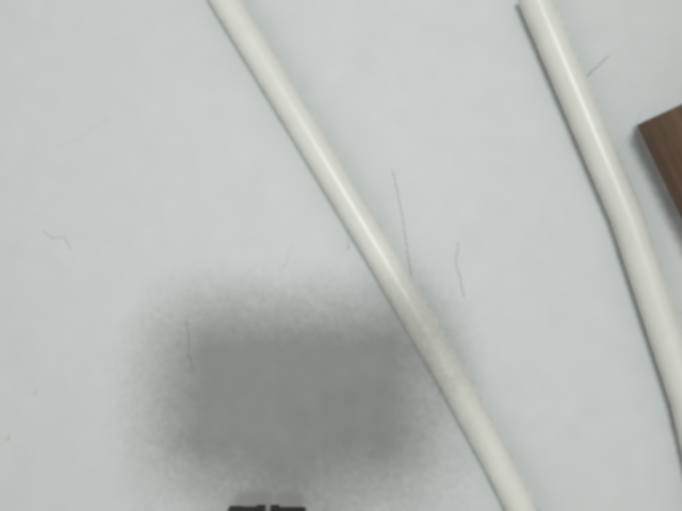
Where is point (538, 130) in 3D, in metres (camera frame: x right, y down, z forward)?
(0.045, -0.029, 0.161)

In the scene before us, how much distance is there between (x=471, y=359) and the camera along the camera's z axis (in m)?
0.16

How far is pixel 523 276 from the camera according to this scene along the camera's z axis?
16.3 centimetres

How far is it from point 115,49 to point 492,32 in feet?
0.30

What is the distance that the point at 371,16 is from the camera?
16.4 cm

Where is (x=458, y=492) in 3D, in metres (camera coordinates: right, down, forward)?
(0.028, 0.056, 0.166)

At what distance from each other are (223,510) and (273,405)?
0.097ft

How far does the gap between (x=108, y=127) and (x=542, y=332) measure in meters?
0.12

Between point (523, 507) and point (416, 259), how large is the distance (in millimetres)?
61

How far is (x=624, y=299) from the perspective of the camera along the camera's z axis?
16.1 centimetres

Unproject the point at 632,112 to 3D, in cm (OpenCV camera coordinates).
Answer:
(6.5, -3.2, 15.9)

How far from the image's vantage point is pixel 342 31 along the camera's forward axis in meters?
0.16

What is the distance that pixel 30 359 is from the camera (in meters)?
0.17

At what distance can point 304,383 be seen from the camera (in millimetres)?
168

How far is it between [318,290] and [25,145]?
82mm

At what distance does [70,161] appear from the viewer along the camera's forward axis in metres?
0.17

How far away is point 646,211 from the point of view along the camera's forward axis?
0.16 metres

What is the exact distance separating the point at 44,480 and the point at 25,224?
0.215 ft
